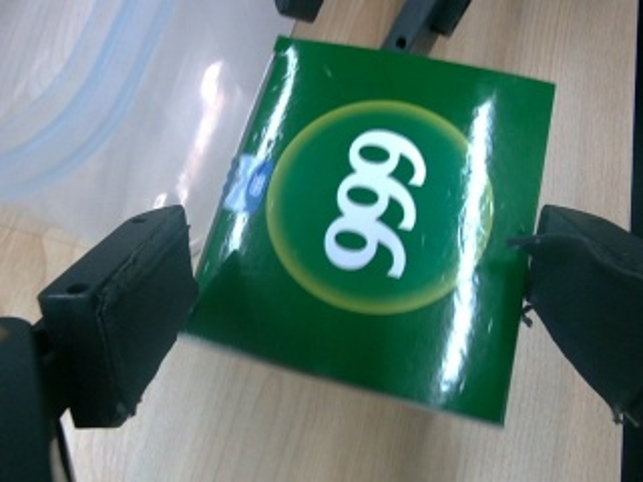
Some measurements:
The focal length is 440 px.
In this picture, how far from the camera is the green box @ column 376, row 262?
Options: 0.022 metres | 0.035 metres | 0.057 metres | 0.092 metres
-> 0.092 metres
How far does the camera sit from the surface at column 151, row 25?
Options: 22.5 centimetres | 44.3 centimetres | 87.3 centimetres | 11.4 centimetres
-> 22.5 centimetres
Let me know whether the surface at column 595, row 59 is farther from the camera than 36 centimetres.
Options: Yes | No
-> No
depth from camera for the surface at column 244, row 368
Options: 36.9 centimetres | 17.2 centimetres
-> 17.2 centimetres
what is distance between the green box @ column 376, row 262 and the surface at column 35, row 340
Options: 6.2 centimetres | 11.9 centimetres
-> 6.2 centimetres
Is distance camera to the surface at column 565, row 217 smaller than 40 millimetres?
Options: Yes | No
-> No
